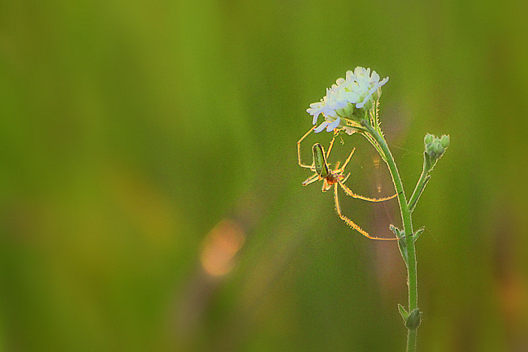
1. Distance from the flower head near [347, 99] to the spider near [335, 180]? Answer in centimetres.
Approx. 2.5 cm
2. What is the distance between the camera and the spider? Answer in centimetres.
Approx. 15.3 cm
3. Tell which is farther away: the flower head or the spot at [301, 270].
The spot at [301, 270]
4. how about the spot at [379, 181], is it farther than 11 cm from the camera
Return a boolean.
True
